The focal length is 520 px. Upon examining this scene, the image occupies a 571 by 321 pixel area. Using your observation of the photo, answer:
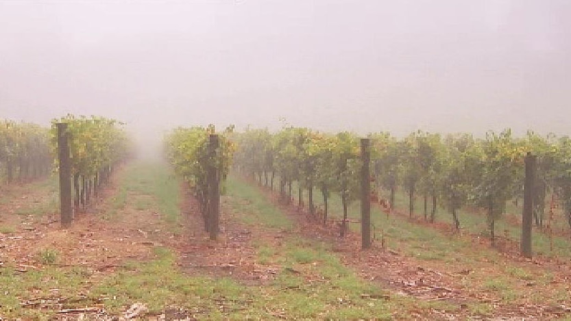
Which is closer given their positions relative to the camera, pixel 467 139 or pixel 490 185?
pixel 490 185

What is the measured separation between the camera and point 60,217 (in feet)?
72.1

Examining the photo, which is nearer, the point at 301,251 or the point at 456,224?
the point at 301,251

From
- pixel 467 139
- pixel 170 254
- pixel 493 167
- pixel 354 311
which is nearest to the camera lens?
pixel 354 311

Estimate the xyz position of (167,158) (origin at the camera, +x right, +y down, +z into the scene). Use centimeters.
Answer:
(-1151, -20, 5112)

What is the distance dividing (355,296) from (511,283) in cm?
538

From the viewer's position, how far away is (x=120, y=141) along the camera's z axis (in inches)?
1885

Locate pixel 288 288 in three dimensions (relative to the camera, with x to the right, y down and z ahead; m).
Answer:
(0.09, 3.39, 13.88)

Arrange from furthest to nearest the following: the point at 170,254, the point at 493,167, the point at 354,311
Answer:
1. the point at 493,167
2. the point at 170,254
3. the point at 354,311

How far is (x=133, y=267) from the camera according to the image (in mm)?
15078

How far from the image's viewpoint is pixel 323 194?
948 inches

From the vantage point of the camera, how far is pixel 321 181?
23.1m

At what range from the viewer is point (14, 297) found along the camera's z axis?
36.7ft

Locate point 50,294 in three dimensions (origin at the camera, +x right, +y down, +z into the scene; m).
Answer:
(-5.24, 3.00, 11.68)

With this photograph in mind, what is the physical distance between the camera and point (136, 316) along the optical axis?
10.6 m

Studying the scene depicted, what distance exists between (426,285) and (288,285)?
3954mm

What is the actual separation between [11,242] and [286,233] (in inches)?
416

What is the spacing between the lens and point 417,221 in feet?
92.5

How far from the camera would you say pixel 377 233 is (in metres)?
23.9

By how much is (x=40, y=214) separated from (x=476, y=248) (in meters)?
19.2

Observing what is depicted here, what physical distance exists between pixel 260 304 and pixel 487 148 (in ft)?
46.1

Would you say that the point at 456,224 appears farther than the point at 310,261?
Yes

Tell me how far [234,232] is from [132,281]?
968cm
